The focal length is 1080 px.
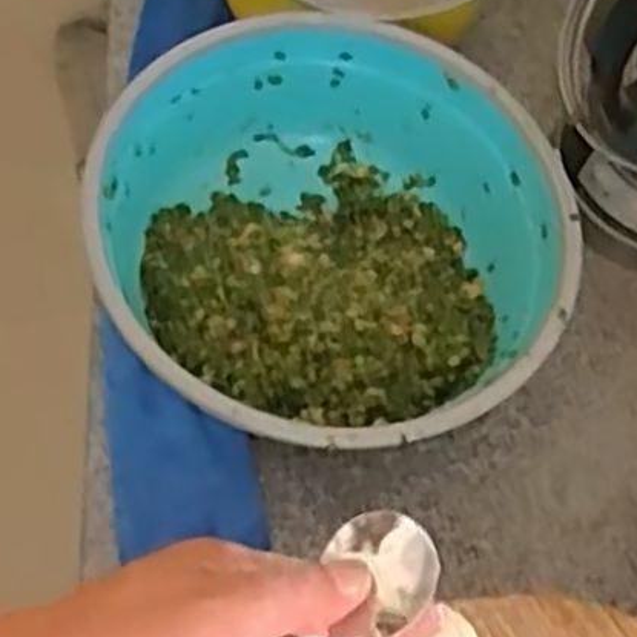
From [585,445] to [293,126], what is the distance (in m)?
0.290

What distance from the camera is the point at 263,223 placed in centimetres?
73.5

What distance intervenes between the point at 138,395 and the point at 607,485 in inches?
11.78

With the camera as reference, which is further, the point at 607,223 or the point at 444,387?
the point at 607,223

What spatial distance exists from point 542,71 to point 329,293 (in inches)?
11.43

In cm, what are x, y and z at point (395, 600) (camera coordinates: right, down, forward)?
(2.5, 9.5, 37.9)

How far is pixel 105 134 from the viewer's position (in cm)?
64.0

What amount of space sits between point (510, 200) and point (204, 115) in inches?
8.33

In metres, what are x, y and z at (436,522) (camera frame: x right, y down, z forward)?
(0.072, 0.125, 0.690)

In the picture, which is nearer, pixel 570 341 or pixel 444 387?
pixel 444 387

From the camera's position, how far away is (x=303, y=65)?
72.6 cm

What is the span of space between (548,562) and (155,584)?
394 mm

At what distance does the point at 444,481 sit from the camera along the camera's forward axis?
69.9 centimetres

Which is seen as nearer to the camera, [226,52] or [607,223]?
[226,52]

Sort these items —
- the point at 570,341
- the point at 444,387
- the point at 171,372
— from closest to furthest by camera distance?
the point at 171,372 < the point at 444,387 < the point at 570,341

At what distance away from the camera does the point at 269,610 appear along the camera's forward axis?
1.181ft

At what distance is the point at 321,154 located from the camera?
776mm

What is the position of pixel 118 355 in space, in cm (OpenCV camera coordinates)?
(-12.7, 2.4, 68.6)

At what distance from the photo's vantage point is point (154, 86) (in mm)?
674

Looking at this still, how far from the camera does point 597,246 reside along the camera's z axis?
2.558ft

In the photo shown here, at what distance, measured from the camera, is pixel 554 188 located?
2.255ft

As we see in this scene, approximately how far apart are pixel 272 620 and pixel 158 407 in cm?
33.2

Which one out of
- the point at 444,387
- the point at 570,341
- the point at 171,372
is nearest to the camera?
the point at 171,372
